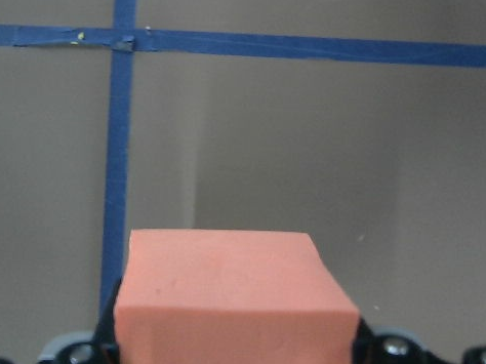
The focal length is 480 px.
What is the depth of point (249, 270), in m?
0.130
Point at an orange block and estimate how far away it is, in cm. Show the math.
Position in the image: (212, 301)
Edge pixels: (117, 301), (351, 301)
Size in pixels = 351 − 117 = 234 px
Actual size ≈ 5.7 cm
Distance = focal length × actual size ÷ size in pixels = 480 × 5.7 ÷ 234 = 11.7 cm
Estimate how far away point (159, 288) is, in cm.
11.9
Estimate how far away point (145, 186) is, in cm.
21.8
